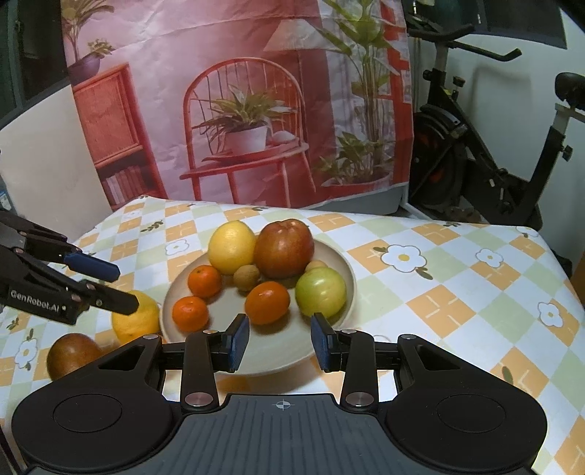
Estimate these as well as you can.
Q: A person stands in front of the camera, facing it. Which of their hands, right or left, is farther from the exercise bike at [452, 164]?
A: right
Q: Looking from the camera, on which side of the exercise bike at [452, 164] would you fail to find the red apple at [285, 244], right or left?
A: right
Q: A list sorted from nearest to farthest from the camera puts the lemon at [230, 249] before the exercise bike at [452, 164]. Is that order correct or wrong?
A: correct
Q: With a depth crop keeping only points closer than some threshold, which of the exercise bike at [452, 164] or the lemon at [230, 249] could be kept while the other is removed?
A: the lemon
